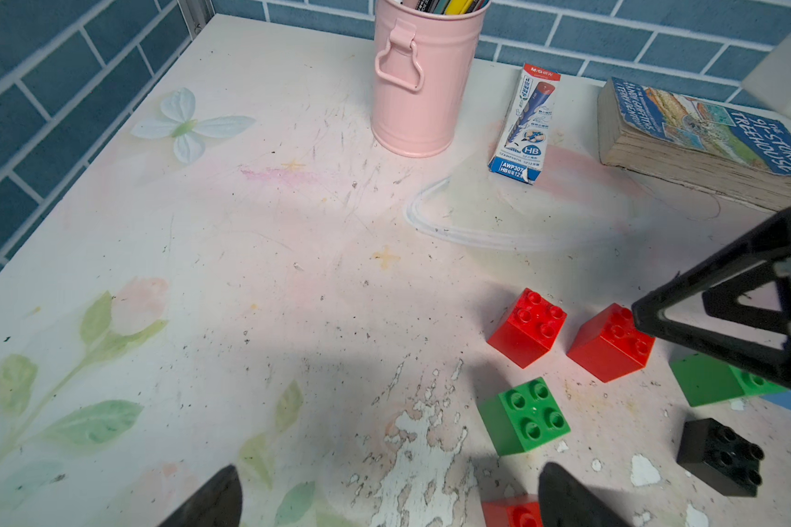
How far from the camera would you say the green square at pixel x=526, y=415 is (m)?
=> Seen from the camera, the green square at pixel x=526, y=415 lies at a depth of 0.183 m.
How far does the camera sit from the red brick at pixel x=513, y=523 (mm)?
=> The distance between the lens and the red brick at pixel x=513, y=523 is 159 mm.
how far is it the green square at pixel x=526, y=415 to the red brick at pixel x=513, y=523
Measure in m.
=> The red brick at pixel x=513, y=523 lies at a distance from the green square at pixel x=526, y=415 of about 0.051 m.
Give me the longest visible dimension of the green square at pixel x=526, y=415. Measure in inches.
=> Physically, the green square at pixel x=526, y=415 is about 1.8 in in length.
